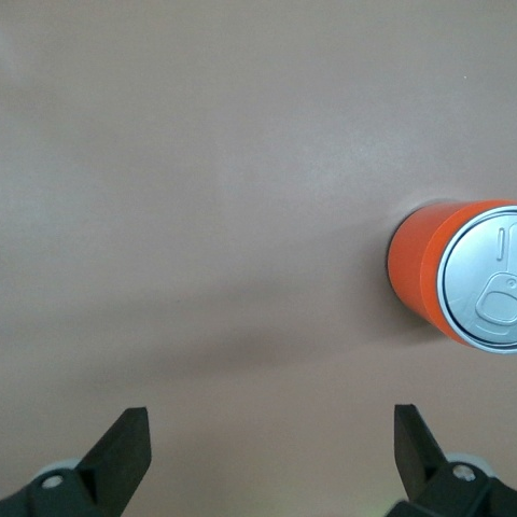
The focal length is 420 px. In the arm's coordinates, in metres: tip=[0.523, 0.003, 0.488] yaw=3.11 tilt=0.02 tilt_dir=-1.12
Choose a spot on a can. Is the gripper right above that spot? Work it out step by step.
Can: at (489, 269)
Where the gripper would land: (293, 267)
Offset right in the picture ≈ 0.217 m
Offset up in the picture ≈ 0.019 m
Picture right, in the arm's axes = (cos(yaw), sin(yaw)) = (cos(3.11), sin(3.11)) = (-1.000, 0.032)
Picture up, in the arm's axes = (-sin(yaw), cos(yaw)) = (-0.032, -1.000)
Move = offset right × picture right + offset up × picture up = 0.217 × (-1.000, 0.032) + 0.019 × (-0.032, -1.000) = (-0.218, -0.012) m
New position = tip + move = (0.523, 0.003) + (-0.218, -0.012) = (0.305, -0.009) m
Length of the move = √((-0.218)² + (-0.012)²) = 0.218 m
Lined up (within 0.02 m)? 0.218 ≥ 0.02, so no
